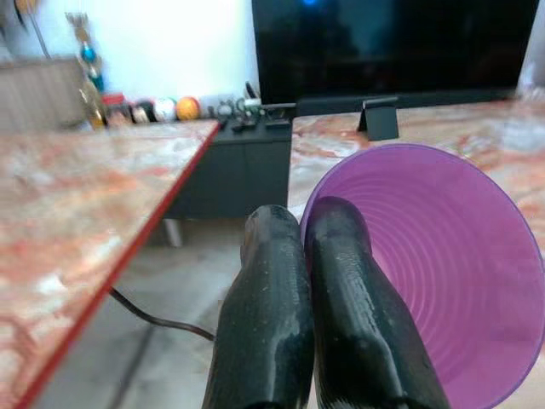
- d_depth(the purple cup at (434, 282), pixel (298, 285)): 6.5 centimetres
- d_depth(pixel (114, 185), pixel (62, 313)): 28.1 centimetres
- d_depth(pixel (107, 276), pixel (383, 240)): 25.8 centimetres
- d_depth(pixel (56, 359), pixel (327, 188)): 20.0 centimetres
